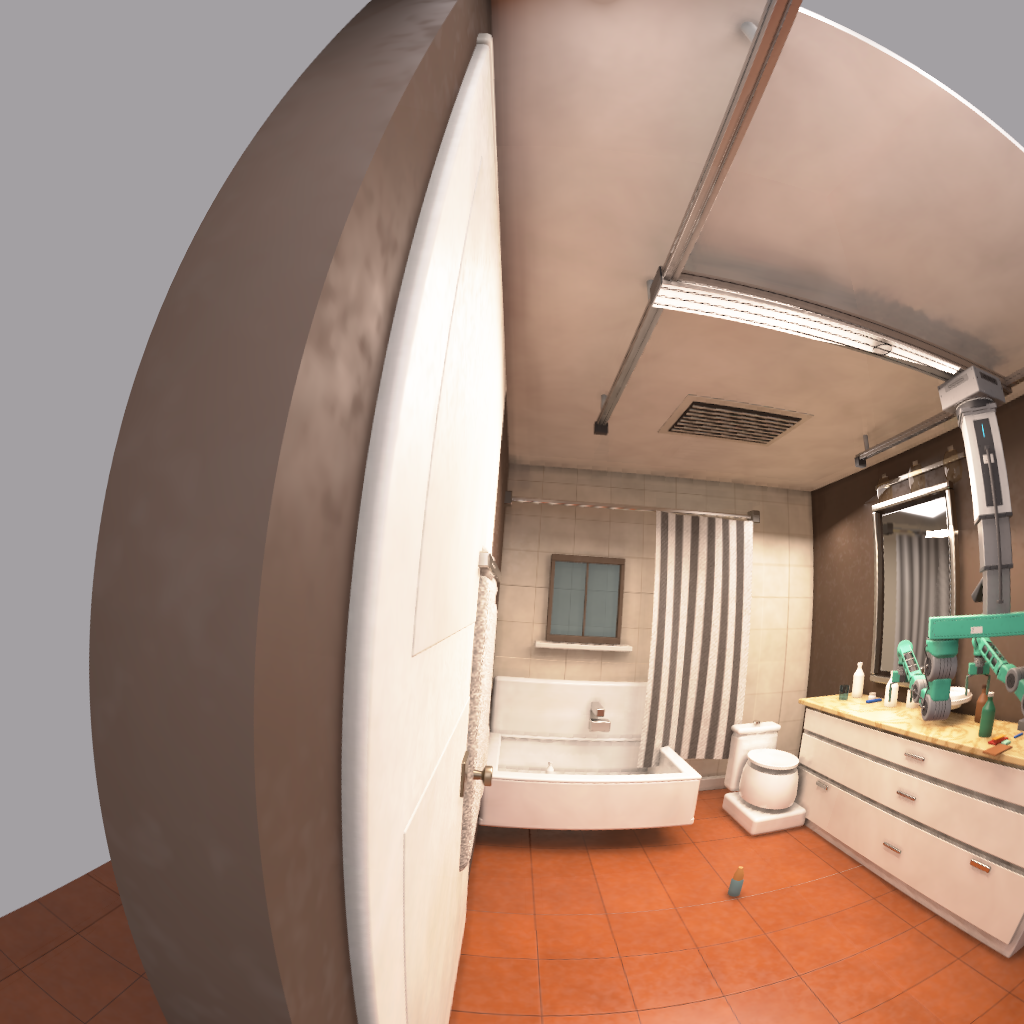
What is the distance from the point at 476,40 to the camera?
1.540ft

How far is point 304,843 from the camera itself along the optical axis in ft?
0.731

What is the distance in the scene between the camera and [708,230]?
1.093 meters

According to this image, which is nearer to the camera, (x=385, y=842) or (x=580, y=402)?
(x=385, y=842)

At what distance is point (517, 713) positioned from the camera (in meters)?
3.146

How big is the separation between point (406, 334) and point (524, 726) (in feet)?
10.651

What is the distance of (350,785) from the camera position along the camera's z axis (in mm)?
297

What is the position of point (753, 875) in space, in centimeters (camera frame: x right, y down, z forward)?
(131.7, 198.3, 175.6)

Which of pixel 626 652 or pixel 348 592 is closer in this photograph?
pixel 348 592

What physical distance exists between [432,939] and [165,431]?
897 mm

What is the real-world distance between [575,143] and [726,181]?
15.79 inches

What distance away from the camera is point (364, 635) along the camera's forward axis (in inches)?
12.61

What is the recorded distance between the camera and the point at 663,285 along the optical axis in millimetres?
1171

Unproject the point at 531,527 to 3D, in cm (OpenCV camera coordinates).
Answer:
(14.8, 11.8, 353.8)

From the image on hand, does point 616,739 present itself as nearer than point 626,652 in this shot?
Yes

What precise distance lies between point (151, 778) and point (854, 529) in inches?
155.35

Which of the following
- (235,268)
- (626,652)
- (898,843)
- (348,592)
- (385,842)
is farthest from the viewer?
(626,652)

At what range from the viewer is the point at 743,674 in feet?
9.823

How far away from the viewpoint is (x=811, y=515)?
11.614 feet

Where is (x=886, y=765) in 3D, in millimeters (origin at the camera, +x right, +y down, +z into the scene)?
(2000, 1354, 1658)

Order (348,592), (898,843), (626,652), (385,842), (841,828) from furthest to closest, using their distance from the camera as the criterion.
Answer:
(626,652) → (841,828) → (898,843) → (385,842) → (348,592)

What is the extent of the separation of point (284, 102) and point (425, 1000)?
1252mm

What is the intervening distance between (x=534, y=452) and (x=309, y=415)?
311.0cm
